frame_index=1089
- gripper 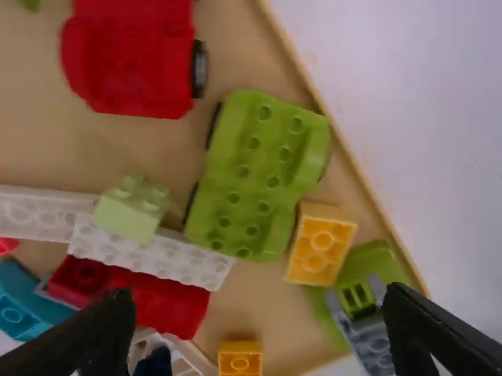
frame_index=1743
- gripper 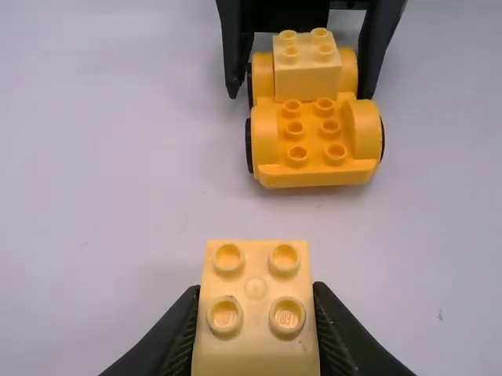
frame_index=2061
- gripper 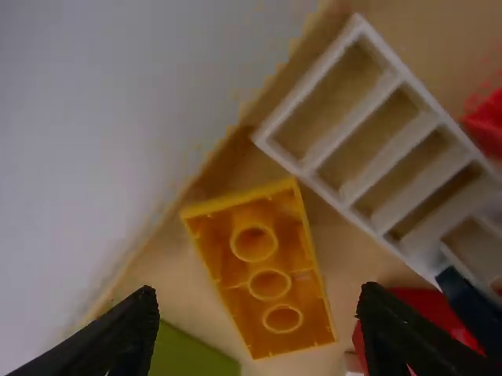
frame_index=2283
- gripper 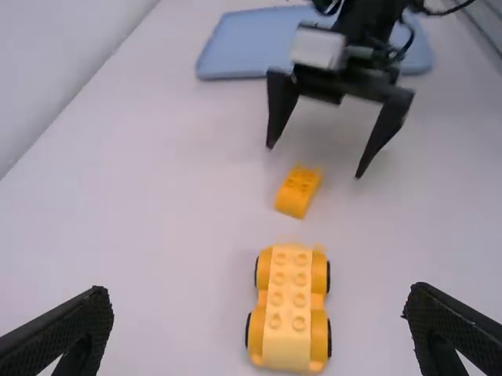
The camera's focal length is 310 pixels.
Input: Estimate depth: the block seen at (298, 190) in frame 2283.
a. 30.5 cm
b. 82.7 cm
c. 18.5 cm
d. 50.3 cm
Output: a
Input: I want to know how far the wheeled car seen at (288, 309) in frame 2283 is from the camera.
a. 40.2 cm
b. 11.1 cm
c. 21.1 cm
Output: c
